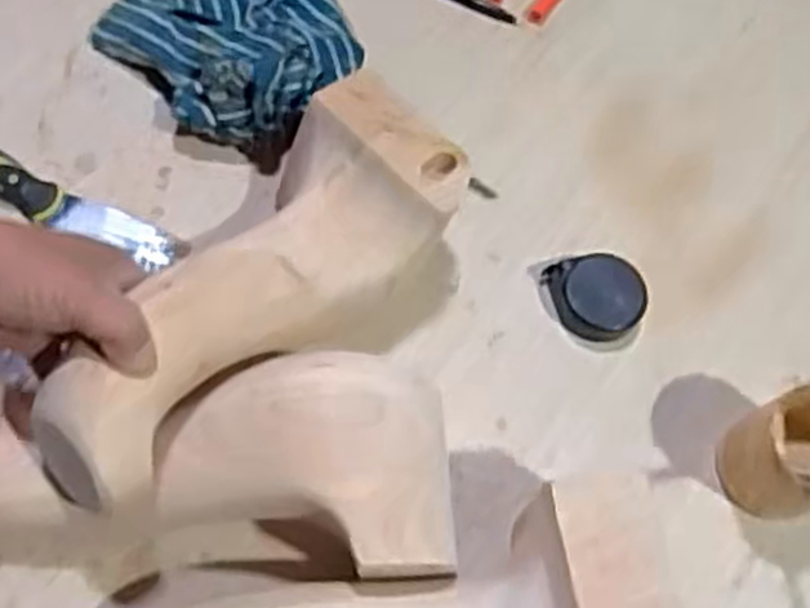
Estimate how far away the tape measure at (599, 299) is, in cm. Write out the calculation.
Edge pixels: (537, 284), (646, 284)
Real size ≈ 7.3 cm
Size in the image = 646 - 537 = 109 px
Focal length ≈ 960 px
Distance = focal length × real size / size in the image = 960 × 7.3 / 109 = 64.3 cm
